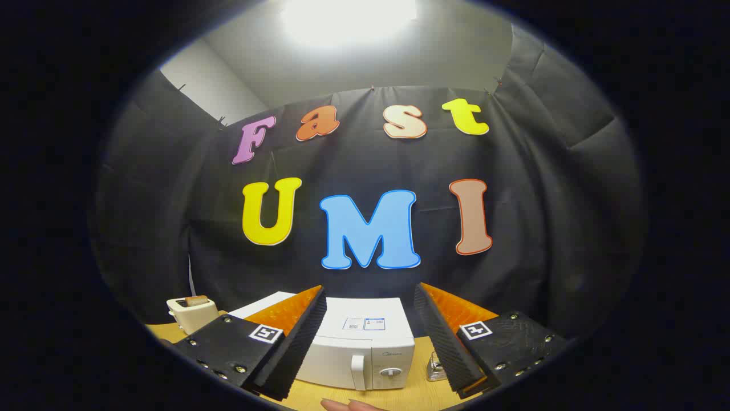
What's the distance from my viewpoint to the point at (x=462, y=177) in inches? Return JSON. -> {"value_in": 23.8}
What's the distance from my viewpoint to the white microwave at (x=365, y=348) in inches? Return JSON. -> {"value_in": 9.2}
What's the distance from my viewpoint to the point at (x=385, y=348) in inches? Return JSON. -> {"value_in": 9.0}
What's the distance from my viewpoint to the point at (x=288, y=152) in inches? Return JSON. -> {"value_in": 29.2}
What's the distance from my viewpoint to the point at (x=396, y=75) in inches? Return JSON. -> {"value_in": 56.5}
What's the distance from my viewpoint to the point at (x=471, y=164) in inches? Return JSON. -> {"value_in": 24.0}
Give me the range from the camera to the point at (x=423, y=264). Give it in inches. Return JSON. -> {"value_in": 22.3}
Range to the point at (x=221, y=194) in inches? Return JSON. -> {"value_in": 28.2}
